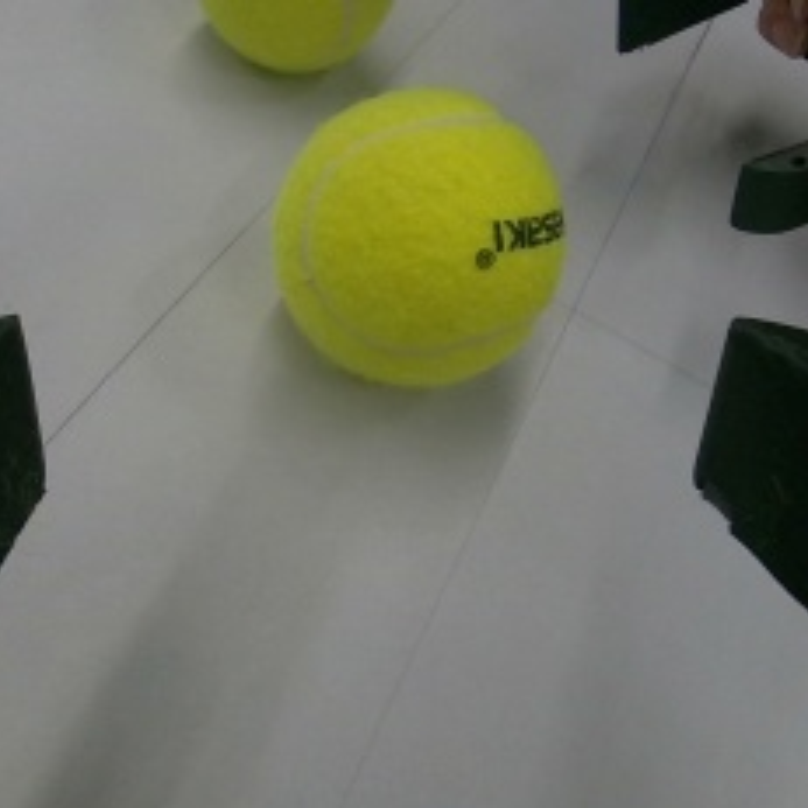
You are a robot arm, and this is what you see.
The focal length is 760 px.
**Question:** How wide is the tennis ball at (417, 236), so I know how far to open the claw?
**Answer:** roughly 6.2 cm

